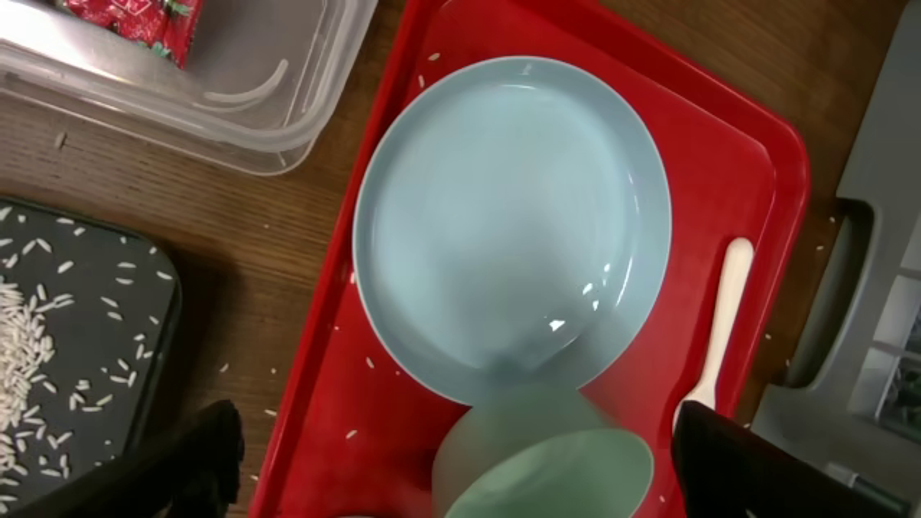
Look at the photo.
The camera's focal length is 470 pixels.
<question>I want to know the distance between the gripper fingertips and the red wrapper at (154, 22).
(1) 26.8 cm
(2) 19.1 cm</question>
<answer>2</answer>
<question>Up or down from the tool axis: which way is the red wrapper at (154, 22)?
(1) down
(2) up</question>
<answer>2</answer>
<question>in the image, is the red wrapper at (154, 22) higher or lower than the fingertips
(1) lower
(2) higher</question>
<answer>2</answer>
